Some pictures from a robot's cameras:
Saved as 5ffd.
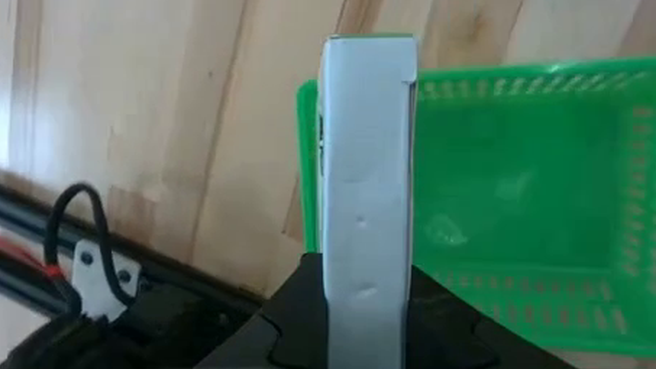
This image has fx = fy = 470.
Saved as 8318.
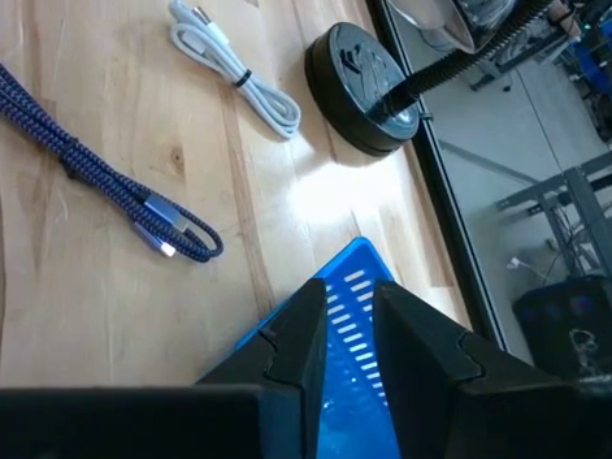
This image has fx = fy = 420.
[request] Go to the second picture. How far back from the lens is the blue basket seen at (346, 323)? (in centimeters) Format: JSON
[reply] {"estimate_cm": 25.4}
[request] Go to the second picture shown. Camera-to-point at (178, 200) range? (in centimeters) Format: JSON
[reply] {"estimate_cm": 23.4}
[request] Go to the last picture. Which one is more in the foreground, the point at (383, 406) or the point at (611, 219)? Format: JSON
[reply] {"estimate": "point at (383, 406)"}
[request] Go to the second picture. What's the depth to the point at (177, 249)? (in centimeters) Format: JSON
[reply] {"estimate_cm": 21.2}
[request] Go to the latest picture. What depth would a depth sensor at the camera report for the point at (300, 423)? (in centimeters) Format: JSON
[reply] {"estimate_cm": 6.3}
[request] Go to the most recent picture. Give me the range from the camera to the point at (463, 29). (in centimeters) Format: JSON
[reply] {"estimate_cm": 21.9}
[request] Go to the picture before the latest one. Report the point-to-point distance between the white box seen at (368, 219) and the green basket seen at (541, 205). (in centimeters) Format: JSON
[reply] {"estimate_cm": 18.5}
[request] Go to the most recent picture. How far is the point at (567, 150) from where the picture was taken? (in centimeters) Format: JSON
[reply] {"estimate_cm": 459.2}
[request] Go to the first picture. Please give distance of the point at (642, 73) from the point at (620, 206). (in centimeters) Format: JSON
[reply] {"estimate_cm": 8.0}
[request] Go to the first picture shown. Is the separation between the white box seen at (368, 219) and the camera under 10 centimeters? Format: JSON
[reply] {"estimate": true}
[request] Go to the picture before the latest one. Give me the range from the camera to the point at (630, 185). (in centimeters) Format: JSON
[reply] {"estimate_cm": 21.5}
